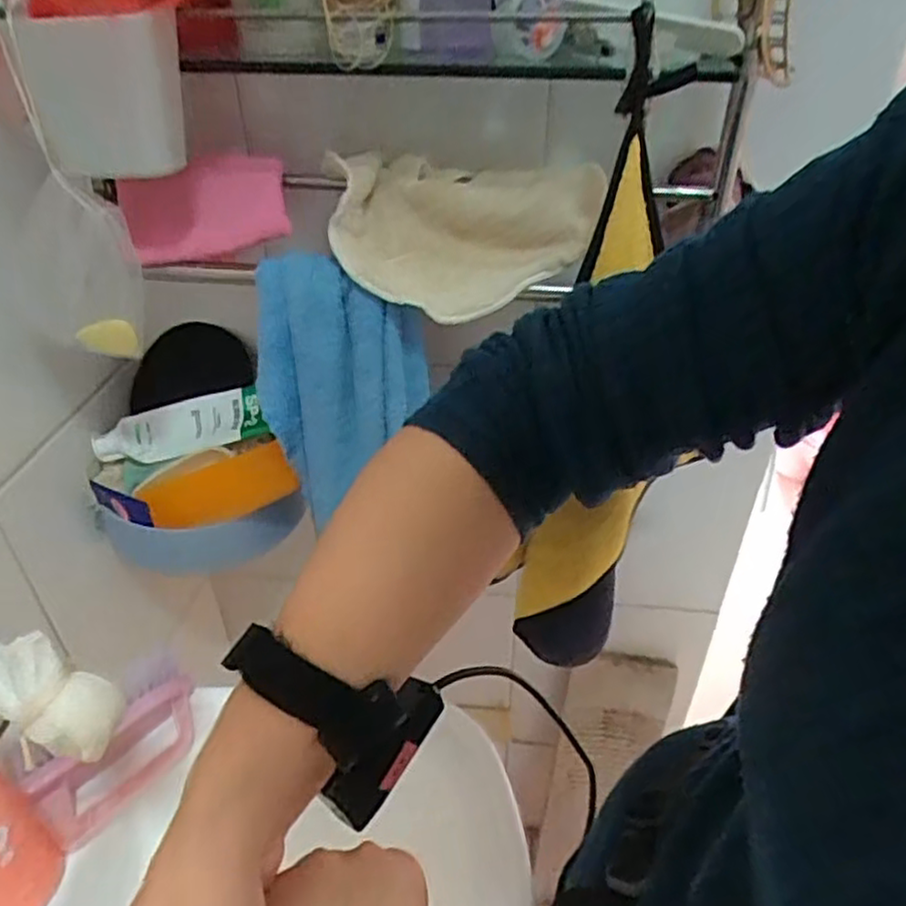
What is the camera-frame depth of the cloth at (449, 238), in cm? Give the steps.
Opposite edges: (326, 231), (588, 244)
Actual size across the view ≈ 18.4 cm
Size in the image = √((588 - 326)² + (244 - 231)²) = 262 px
Focal length ≈ 700 px
Distance from the camera = focal length · actual size / size in the image = 700 · 18.4 / 262 = 49.2 cm
